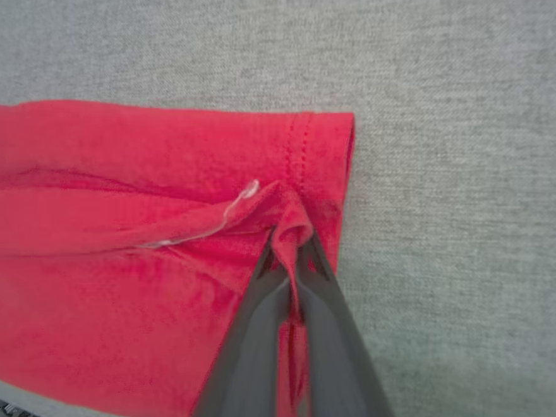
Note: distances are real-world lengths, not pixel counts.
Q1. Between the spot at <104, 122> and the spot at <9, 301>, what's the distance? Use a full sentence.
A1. The spot at <104, 122> and the spot at <9, 301> sit about 0.105 m from each other.

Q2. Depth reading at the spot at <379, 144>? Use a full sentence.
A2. The distance from the camera to the spot at <379, 144> comes out to 0.102 m.

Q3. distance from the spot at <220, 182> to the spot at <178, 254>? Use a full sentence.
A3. A straight line from the spot at <220, 182> to the spot at <178, 254> would be 0.034 m long.

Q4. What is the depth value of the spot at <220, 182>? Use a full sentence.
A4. From where the picture was taken, the spot at <220, 182> is about 0.111 m away.

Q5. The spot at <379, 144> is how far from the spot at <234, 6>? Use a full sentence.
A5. Going straight from the spot at <234, 6> to the spot at <379, 144> covers 0.079 m.

